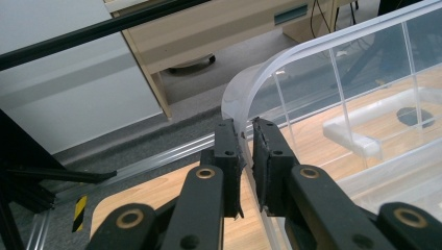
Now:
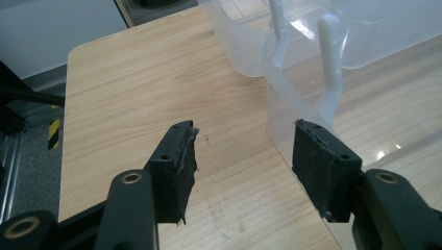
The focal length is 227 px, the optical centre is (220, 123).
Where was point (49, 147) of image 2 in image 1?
[73, 230]
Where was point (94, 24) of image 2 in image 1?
[126, 101]
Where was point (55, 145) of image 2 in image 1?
[79, 228]
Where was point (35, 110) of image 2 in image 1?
[65, 185]
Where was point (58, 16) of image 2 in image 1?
[95, 97]
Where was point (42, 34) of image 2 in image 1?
[79, 113]
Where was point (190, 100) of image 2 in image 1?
out of view
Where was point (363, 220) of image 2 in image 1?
on the gripper
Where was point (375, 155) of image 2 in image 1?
out of view
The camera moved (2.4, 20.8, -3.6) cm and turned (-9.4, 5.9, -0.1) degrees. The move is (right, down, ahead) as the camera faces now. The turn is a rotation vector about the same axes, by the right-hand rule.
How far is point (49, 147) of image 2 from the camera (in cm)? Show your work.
In image 1: (73, 230)
Lens distortion: small
With the camera's turn undone = (73, 230) rotated by (9.4, -5.9, 0.1) degrees = (48, 193)
Disparity in y = 193 − 147 = 46 px
Pixels from centre = 193 − 123 = 70 px
Depth = (focal length × move down − pixels from centre × move ahead) ÷ disparity = (227 × 20.8 − 70 × (-3.6)) ÷ 46 = (4721.6 − (-252)) ÷ 46 = 4973.6 ÷ 46 = 108.1 cm
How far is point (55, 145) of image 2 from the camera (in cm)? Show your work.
In image 1: (79, 228)
Lens distortion: small
With the camera's turn undone = (79, 228) rotated by (9.4, -5.9, 0.1) degrees = (54, 191)
Disparity in y = 191 − 145 = 46 px
Pixels from centre = 191 − 123 = 68 px
Depth = (focal length × move down − pixels from centre × move ahead) ÷ disparity = (227 × 20.8 − 68 × (-3.6)) ÷ 46 = (4721.6 − (-244.8)) ÷ 46 = 4966.4 ÷ 46 = 108.0 cm
